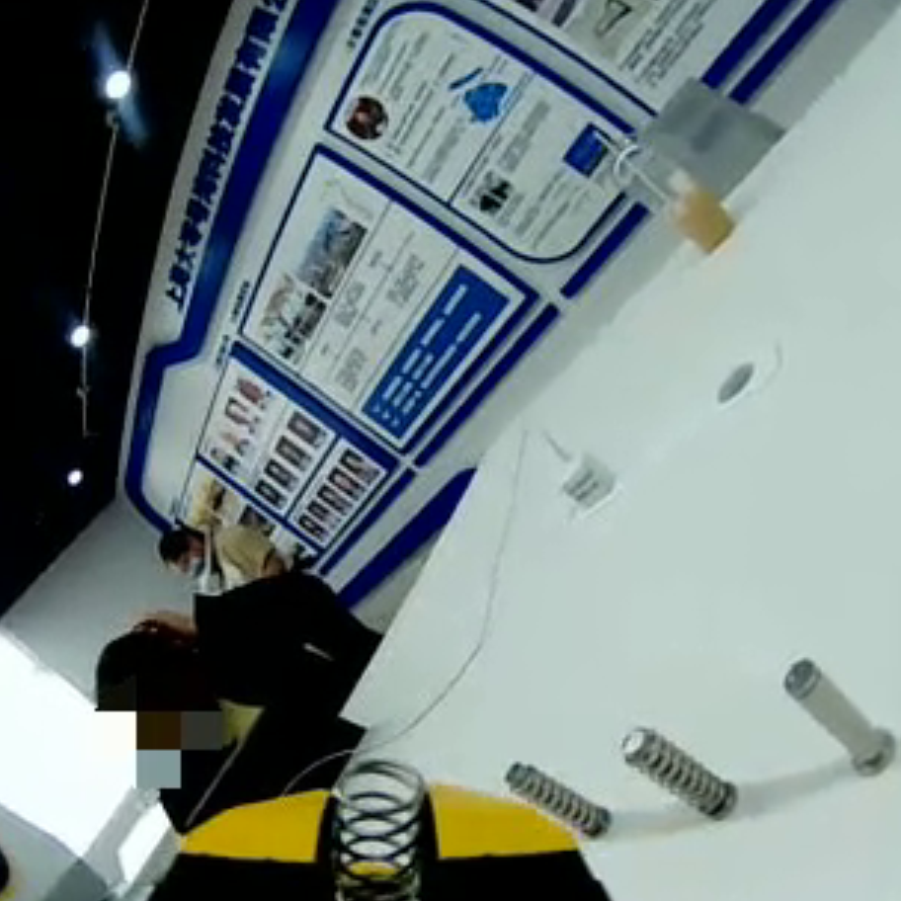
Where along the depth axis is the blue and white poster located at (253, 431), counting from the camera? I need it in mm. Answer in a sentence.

The depth of the blue and white poster located at (253, 431) is 3613 millimeters.

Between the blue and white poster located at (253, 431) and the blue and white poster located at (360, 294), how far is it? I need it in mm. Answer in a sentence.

From the blue and white poster located at (360, 294) to the blue and white poster located at (253, 431) it is 1274 millimeters.

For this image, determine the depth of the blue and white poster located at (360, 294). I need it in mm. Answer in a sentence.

The blue and white poster located at (360, 294) appears at a camera distance of 2645 millimeters.

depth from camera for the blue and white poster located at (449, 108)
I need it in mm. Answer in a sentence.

The camera sees the blue and white poster located at (449, 108) at a depth of 1893 millimeters.

